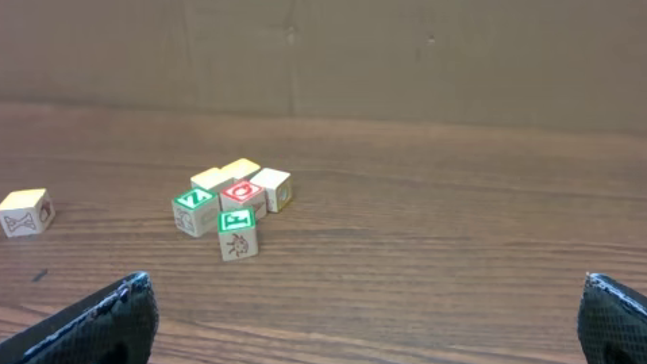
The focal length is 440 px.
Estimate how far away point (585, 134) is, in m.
0.61
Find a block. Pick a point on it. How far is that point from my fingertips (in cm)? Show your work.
Where the fingertips would meet: at (364, 297), depth ~ 9.5 cm
Block: at (24, 210), depth ~ 38.9 cm
Ahead = object depth - fingertip depth = 38.9 - 9.5 = 29.4 cm
Right of the fingertips ~ -30.5 cm
Down from the fingertips ~ 3.1 cm
Straight-line distance = sqrt(ahead**2 + right**2 + down**2) = sqrt(29.4**2 + (-30.5)**2 + 3.1**2) = 42.5 cm
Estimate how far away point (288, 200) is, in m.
0.45
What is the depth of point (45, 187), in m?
0.47
